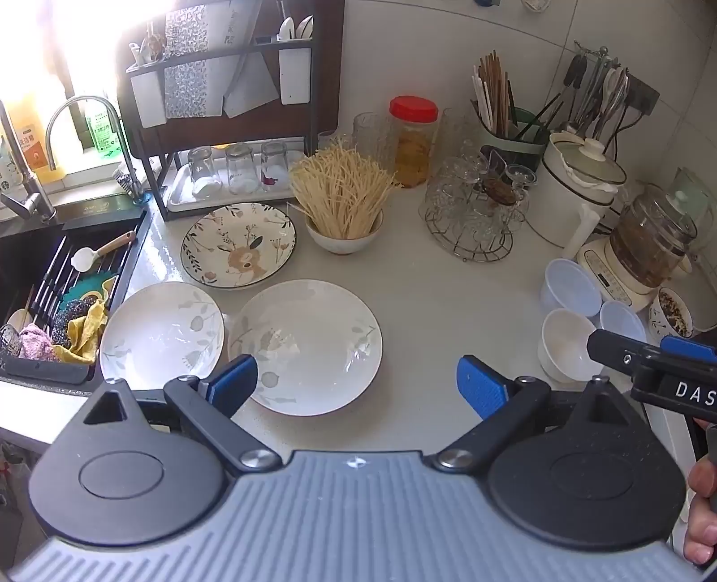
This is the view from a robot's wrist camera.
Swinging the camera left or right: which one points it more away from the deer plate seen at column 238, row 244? right
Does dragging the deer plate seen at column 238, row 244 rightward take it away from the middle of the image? no
